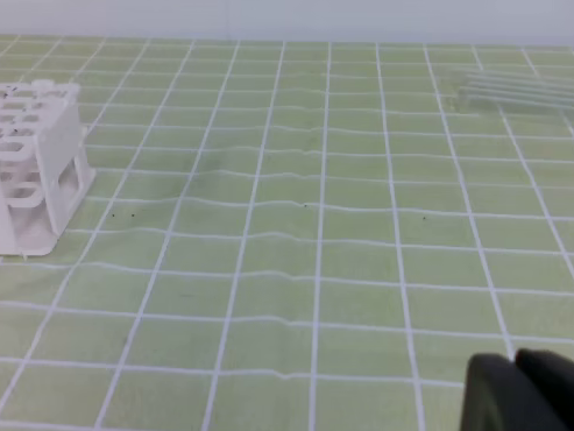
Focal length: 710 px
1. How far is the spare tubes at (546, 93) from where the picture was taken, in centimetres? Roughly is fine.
approximately 64 centimetres
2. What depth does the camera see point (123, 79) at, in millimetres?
approximately 664 millimetres
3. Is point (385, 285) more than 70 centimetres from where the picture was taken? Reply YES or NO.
NO
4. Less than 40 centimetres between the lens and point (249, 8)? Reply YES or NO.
NO
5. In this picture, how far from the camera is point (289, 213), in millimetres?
approximately 460 millimetres
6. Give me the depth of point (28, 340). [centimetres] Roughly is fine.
approximately 35 centimetres
